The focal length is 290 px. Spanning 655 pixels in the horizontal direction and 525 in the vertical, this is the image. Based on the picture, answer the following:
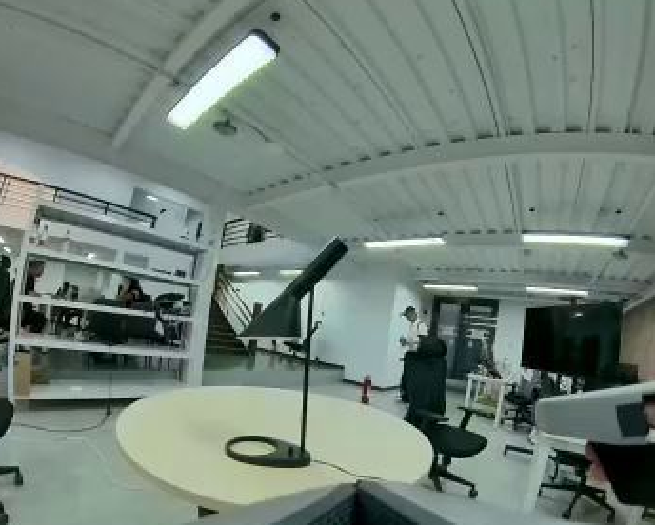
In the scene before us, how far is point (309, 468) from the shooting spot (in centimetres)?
54.9

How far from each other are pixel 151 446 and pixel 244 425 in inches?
12.35

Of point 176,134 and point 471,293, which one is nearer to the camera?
point 176,134

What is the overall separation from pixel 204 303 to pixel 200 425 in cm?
316.4

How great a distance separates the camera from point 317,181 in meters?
3.53

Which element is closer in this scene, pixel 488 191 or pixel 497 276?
pixel 488 191

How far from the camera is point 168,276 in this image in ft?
10.05

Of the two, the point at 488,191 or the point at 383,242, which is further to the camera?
the point at 383,242

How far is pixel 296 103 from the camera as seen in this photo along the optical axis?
8.134ft

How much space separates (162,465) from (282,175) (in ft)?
11.92

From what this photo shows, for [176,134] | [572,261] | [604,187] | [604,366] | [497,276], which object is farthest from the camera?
[497,276]

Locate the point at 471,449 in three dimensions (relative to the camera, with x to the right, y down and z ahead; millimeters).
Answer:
(968, 1217, 1500)

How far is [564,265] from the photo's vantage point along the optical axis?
4.09m

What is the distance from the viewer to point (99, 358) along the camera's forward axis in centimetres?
320.2

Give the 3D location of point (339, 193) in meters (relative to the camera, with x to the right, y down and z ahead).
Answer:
(0.152, -0.897, 3.790)

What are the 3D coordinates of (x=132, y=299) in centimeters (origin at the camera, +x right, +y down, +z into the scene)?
(-254.4, 36.4, 342.1)

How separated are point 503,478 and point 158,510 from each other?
277.6 centimetres

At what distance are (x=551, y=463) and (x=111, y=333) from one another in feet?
16.89

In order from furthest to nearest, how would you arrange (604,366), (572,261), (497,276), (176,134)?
1. (497,276)
2. (572,261)
3. (176,134)
4. (604,366)

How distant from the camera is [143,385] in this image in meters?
2.85

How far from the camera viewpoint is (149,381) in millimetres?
3028

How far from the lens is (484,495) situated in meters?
1.55

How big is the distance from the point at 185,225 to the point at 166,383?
6728 mm
